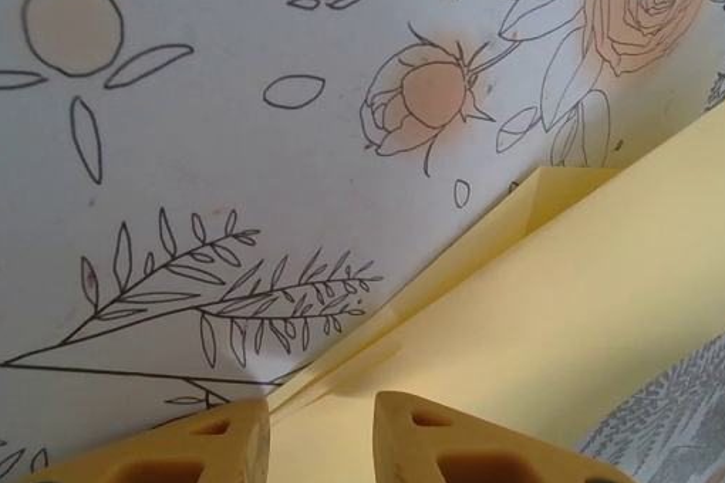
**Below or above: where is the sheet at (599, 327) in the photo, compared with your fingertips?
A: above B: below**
A

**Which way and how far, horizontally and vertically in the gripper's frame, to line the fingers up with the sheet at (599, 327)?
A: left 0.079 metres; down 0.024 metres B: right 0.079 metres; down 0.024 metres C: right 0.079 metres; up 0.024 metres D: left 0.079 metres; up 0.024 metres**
B

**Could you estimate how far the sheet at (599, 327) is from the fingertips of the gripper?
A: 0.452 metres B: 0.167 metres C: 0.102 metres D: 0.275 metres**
C

